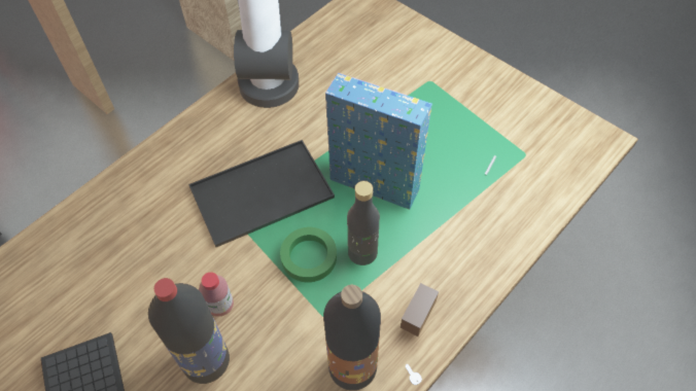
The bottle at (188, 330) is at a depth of 1.0 m.
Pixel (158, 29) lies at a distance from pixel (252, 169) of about 1.6 m.
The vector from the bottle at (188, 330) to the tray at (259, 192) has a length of 0.5 m.
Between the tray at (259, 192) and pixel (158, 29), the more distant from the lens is pixel (158, 29).
